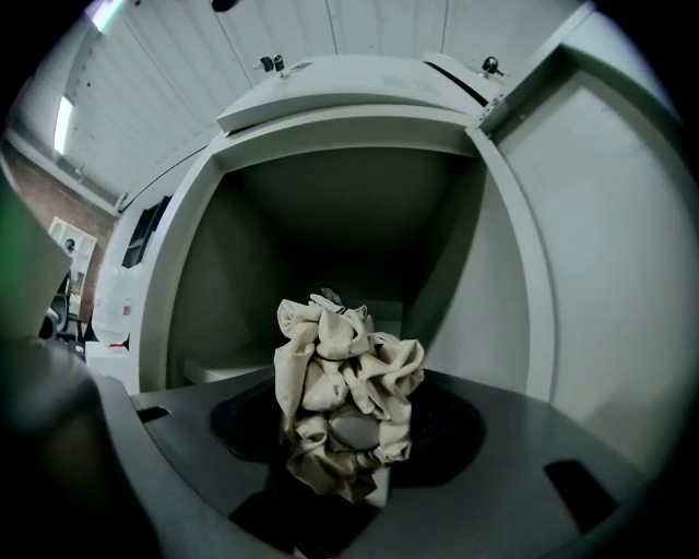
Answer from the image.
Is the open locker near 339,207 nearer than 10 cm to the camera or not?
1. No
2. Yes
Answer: 1
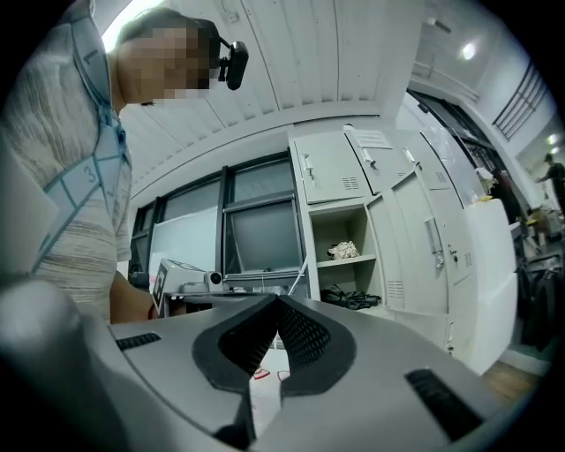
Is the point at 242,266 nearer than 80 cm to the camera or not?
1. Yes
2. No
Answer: 2
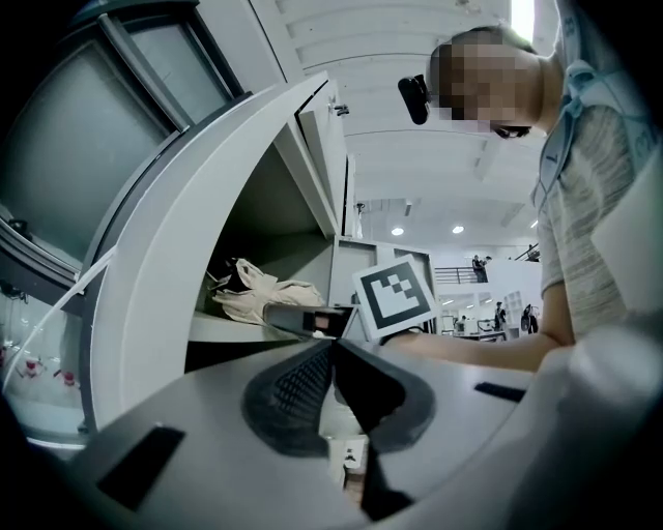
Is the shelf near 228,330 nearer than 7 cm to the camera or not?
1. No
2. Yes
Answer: 1
